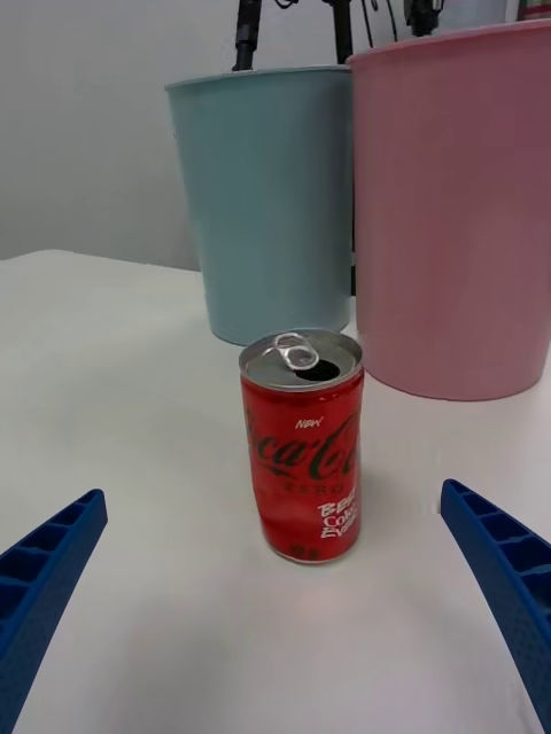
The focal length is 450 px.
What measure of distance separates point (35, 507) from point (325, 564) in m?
0.176

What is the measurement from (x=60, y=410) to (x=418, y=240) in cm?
29.7

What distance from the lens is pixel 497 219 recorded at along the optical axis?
260 mm

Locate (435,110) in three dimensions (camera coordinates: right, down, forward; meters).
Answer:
(0.090, -0.142, 0.243)

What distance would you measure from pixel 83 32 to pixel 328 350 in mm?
1627

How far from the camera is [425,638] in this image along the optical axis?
0.603 ft

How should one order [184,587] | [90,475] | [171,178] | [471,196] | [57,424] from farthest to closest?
1. [171,178]
2. [57,424]
3. [90,475]
4. [471,196]
5. [184,587]

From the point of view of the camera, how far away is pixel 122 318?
52.7 cm

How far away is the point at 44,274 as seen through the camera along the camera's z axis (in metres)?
0.719

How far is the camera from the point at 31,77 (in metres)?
1.246

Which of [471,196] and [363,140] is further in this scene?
[363,140]

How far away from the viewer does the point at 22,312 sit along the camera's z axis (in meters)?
0.570

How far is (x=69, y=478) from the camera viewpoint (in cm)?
28.8

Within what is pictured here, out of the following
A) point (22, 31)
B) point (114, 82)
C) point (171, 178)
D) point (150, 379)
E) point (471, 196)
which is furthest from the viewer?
point (171, 178)

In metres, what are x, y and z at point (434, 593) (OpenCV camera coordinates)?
(0.073, 0.100, 0.200)

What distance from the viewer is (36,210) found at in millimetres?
1331

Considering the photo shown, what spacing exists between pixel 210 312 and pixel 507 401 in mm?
277

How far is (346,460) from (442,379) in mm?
164

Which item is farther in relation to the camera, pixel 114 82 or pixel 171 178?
pixel 171 178

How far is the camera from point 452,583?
0.204m

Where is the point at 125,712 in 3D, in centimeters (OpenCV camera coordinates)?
(-5.5, 13.0, 16.9)

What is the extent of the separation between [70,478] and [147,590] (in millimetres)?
108

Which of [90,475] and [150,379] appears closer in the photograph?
[90,475]
